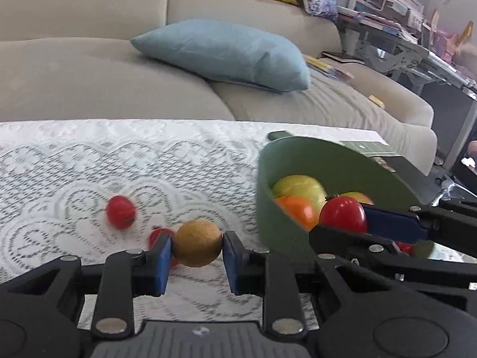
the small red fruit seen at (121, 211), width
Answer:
0.030 metres
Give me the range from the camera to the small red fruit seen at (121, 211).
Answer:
0.263 metres
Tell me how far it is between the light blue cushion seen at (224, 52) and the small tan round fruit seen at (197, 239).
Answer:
0.618 metres
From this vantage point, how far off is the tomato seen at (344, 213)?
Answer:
0.154 metres
